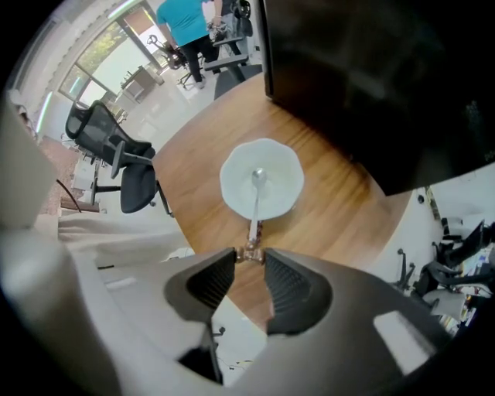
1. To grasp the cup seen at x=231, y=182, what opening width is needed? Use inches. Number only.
4.0
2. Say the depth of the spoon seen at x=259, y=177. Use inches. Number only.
5.7
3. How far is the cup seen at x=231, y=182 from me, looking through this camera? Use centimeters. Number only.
15.0
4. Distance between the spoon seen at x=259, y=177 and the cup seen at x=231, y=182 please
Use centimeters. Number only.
3.7
